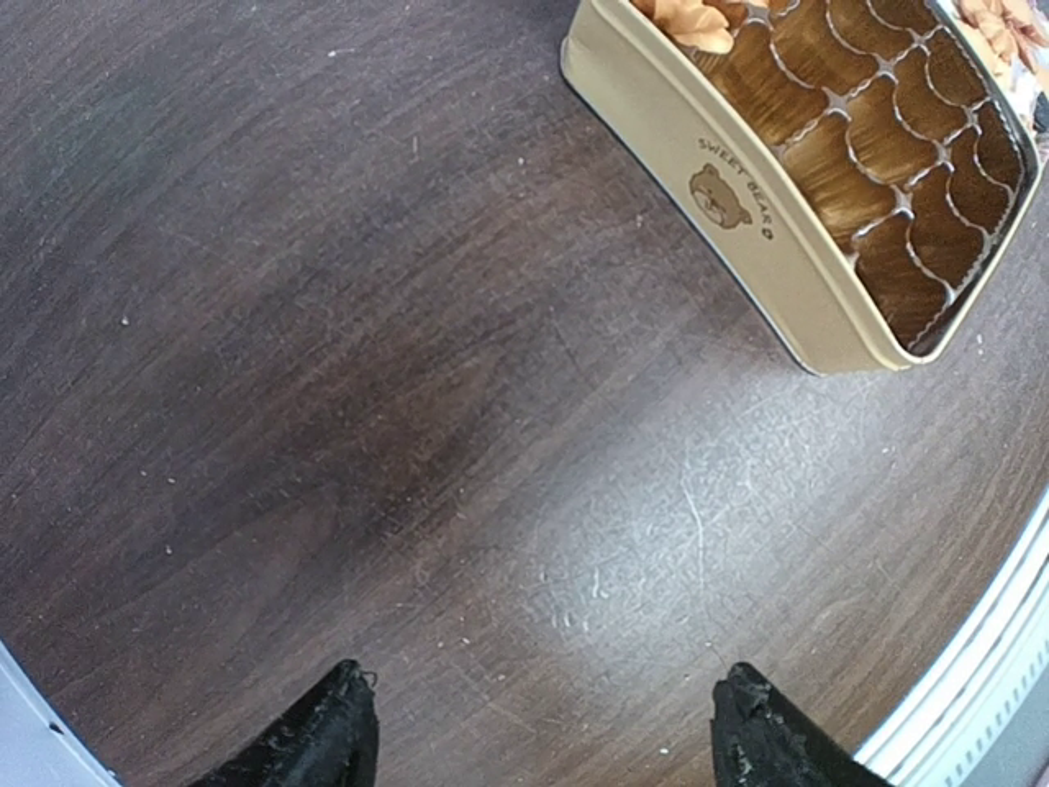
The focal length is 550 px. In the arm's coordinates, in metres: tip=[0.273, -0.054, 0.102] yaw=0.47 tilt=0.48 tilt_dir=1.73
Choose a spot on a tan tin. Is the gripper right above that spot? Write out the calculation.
Tan tin: at (926, 204)
Going straight down, the gripper lands at: (500, 570)
Error right in the picture ≈ 0.168 m
Error up in the picture ≈ 0.141 m
Picture right, in the arm's axes = (cos(yaw), sin(yaw)) = (cos(0.47), sin(0.47)) = (0.892, 0.453)
Picture up, in the arm's axes = (-sin(yaw), cos(yaw)) = (-0.453, 0.892)
Move = error right × picture right + error up × picture up = 0.168 × (0.892, 0.453) + 0.141 × (-0.453, 0.892) = (0.086, 0.202) m
Target = tip + move = (0.273, -0.054) + (0.086, 0.202) = (0.359, 0.148) m
Length of the move = √(0.086² + 0.202²) = 0.220 m
Lined up (within 0.02 m)? 0.220 ≥ 0.02, so no
